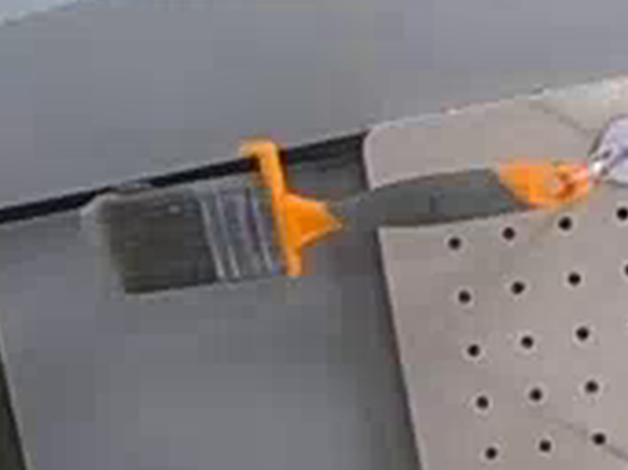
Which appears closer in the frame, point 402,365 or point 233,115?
point 402,365

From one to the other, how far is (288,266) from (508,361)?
0.444 feet

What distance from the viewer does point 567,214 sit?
409 millimetres

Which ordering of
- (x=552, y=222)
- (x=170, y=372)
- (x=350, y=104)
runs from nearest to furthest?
(x=552, y=222) → (x=350, y=104) → (x=170, y=372)

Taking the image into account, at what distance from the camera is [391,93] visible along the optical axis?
17.80 inches

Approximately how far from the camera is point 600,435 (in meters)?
0.413

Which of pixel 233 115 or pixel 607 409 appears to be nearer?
pixel 607 409

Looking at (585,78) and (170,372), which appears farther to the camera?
(170,372)

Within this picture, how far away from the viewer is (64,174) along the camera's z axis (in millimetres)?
493

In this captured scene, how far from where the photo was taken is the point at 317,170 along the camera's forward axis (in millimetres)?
455

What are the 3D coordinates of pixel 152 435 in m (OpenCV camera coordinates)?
(-0.101, 0.126, 0.495)

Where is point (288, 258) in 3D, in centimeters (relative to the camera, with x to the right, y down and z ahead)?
(-1.2, 1.2, 37.2)

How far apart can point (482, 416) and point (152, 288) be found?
0.188m

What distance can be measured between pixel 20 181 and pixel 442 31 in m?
0.270

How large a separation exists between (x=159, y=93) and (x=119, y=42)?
3.9cm

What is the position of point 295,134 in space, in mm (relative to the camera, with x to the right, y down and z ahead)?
(-10, -58, 464)

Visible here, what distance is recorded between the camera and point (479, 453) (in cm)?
42.6

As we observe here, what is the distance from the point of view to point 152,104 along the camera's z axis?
1.573 ft

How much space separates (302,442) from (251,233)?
0.540 ft

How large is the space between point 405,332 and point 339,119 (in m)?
0.127

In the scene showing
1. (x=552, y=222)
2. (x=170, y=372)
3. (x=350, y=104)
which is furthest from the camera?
(x=170, y=372)

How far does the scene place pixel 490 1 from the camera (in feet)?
1.438

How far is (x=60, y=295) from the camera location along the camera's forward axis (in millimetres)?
500
